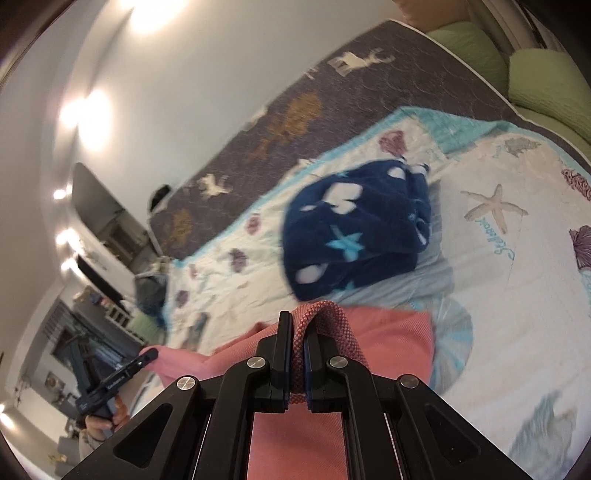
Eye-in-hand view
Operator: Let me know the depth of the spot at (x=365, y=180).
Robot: 294 mm.
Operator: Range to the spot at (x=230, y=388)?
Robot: 64 mm.
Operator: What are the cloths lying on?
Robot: They are on a bed covered with a sea-themed quilt.
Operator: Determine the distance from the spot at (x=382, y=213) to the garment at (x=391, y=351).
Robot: 140 mm.
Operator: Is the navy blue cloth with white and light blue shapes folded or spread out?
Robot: It is folded into a compact bundle.
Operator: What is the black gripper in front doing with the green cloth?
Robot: The cloth it is pinching is pink, not green.
